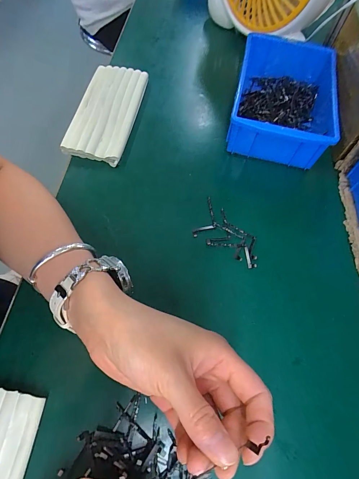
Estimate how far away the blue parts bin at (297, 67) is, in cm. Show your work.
Edge pixels: (282, 38), (283, 164)
Real span ≈ 18.5 cm
Apparent span = √((283 - 282)² + (164 - 38)²) = 126 px
Focal length ≈ 280 px
Distance from the camera = focal length × real span / apparent span = 280 × 18.5 / 126 = 41.1 cm
